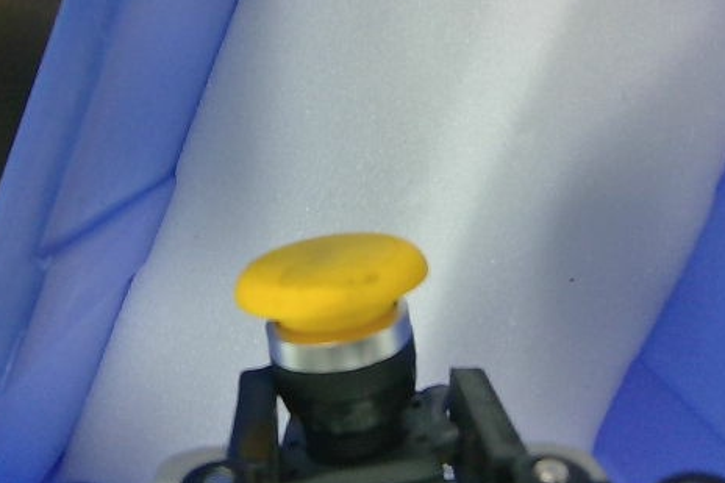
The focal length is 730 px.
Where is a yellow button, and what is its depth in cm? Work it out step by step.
Pixel: (328, 286)
Opposite edges: (236, 295), (423, 280)
Span in pixels = √((423 - 236)² + (295 - 280)²) = 188 px
True span ≈ 4.0 cm
Distance from the camera = focal length · true span / span in pixels = 730 · 4.0 / 188 = 15.5 cm
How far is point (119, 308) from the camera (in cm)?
25.1
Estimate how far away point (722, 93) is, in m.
0.241
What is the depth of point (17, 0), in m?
0.275
